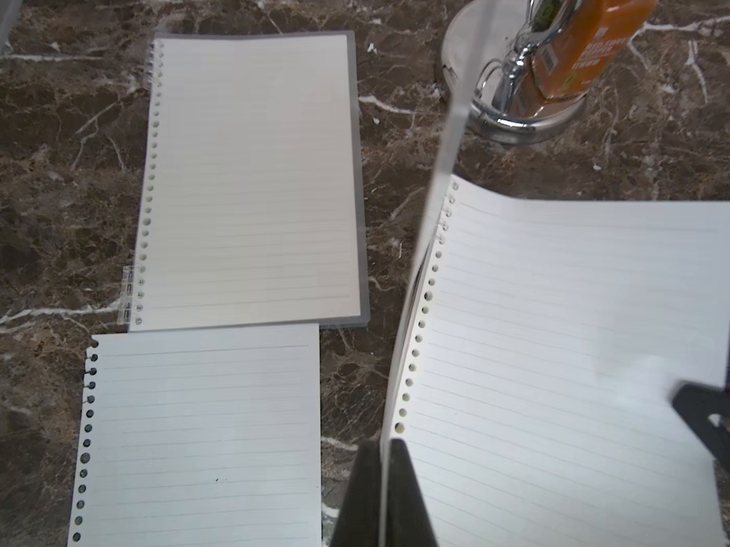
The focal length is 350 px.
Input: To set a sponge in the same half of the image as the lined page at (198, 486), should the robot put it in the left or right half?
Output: left
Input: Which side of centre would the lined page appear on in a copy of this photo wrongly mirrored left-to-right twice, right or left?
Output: left
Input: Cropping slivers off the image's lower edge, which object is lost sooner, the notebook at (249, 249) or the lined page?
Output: the lined page
